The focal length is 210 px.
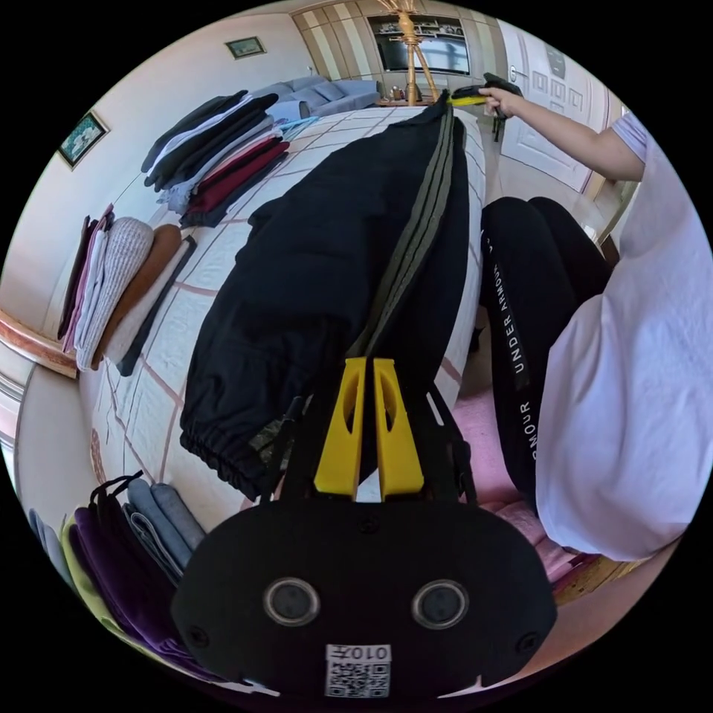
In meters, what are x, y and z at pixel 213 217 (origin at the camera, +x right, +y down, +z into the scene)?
(-0.456, -0.444, 0.481)

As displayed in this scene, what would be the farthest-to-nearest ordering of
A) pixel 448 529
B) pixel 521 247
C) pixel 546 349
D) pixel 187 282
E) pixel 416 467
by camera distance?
pixel 187 282 > pixel 521 247 > pixel 546 349 > pixel 416 467 > pixel 448 529

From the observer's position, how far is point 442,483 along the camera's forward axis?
58 mm

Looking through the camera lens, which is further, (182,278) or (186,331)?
(182,278)

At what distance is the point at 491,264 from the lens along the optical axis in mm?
368

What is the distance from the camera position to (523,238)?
30.6cm

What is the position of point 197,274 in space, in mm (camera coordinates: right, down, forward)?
(-408, -212, 419)

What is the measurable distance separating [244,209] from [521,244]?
0.717 meters

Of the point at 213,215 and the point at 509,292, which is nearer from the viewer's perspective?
the point at 509,292

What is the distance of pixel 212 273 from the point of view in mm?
398

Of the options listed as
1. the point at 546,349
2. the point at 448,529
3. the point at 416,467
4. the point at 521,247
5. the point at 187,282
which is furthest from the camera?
the point at 187,282

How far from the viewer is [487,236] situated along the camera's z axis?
1.231 ft

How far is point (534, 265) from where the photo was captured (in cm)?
28.7

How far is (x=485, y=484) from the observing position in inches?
14.45

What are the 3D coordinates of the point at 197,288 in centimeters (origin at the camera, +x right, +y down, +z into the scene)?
(-38.1, -16.6, 39.9)

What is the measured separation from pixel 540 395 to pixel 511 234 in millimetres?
335

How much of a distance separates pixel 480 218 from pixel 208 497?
0.775 m

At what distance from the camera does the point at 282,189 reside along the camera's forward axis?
0.453 m

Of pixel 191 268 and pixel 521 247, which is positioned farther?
pixel 191 268

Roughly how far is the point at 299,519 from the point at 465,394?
522 millimetres

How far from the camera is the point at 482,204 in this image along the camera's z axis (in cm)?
39.1

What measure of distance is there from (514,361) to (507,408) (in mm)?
85
